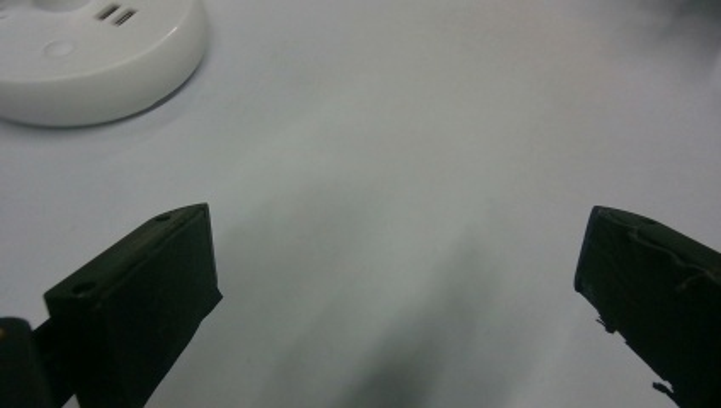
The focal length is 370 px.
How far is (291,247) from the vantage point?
0.498ft

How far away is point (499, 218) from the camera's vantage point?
6.69 inches

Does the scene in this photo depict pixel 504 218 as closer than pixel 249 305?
No

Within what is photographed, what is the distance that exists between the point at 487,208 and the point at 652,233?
102 mm

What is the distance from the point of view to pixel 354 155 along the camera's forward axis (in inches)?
7.08

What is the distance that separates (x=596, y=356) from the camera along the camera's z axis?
142mm

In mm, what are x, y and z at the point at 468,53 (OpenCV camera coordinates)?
(68, -95, 231)

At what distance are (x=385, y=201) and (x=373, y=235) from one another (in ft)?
0.060

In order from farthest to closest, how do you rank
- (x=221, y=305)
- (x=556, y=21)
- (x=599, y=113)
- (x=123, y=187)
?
(x=556, y=21), (x=599, y=113), (x=123, y=187), (x=221, y=305)

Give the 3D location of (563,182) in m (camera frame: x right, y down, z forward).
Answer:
(0.102, -0.011, 0.185)

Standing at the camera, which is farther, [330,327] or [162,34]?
[162,34]

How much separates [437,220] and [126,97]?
5.94 inches

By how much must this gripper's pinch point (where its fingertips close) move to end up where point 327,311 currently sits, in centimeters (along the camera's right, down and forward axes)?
(-2.2, 3.3, 2.6)

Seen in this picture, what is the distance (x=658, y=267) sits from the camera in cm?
6.6

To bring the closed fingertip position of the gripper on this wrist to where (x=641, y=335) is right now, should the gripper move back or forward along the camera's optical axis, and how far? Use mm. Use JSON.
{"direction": "back", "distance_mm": 43}

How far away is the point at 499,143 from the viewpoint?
194 mm

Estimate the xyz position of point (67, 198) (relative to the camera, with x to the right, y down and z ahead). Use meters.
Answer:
(-0.122, -0.003, 0.153)

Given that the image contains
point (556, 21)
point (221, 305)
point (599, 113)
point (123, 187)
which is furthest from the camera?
point (556, 21)

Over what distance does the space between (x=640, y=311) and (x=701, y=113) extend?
229 mm

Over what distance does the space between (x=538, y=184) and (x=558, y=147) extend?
0.102 feet

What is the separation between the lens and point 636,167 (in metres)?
0.195

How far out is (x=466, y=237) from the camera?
0.534 feet

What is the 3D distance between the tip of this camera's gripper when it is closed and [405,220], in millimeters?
52

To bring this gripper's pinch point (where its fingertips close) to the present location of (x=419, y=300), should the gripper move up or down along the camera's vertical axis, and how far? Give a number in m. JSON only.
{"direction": "down", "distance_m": 0.030}

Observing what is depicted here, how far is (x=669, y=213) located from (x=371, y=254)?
0.499 feet

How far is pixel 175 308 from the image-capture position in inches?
2.89

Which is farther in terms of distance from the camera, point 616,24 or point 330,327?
point 616,24
